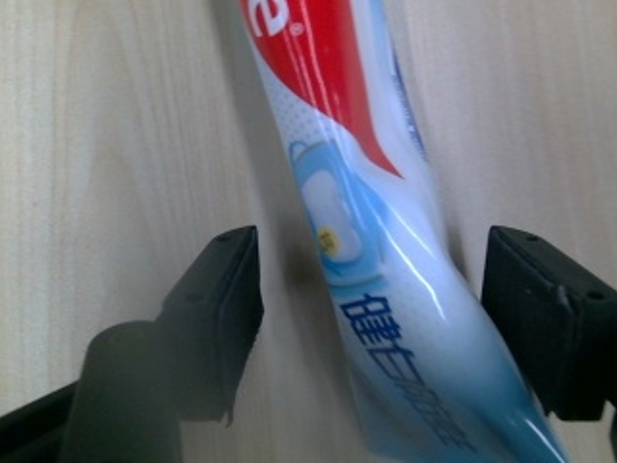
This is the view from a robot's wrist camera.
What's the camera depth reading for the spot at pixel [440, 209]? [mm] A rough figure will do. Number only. 118
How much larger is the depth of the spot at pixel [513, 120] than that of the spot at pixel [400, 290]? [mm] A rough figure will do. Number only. 44
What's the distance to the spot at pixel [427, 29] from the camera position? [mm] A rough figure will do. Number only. 119
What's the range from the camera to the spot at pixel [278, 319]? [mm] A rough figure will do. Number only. 118
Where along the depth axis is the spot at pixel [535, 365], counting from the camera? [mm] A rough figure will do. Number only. 76
